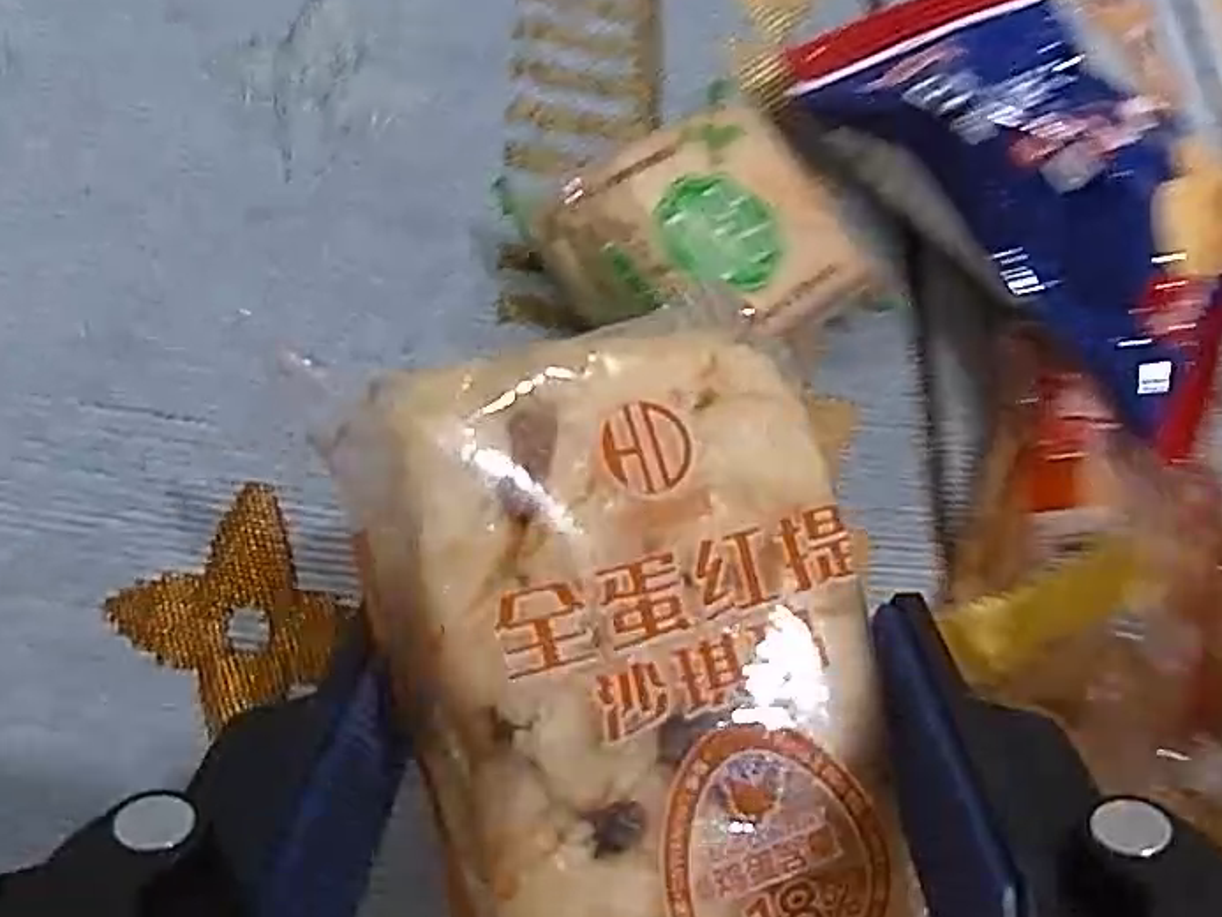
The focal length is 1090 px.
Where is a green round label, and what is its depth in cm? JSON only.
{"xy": [715, 226], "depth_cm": 19.0}
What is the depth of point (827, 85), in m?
0.21
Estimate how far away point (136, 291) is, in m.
0.17
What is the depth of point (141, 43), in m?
0.18
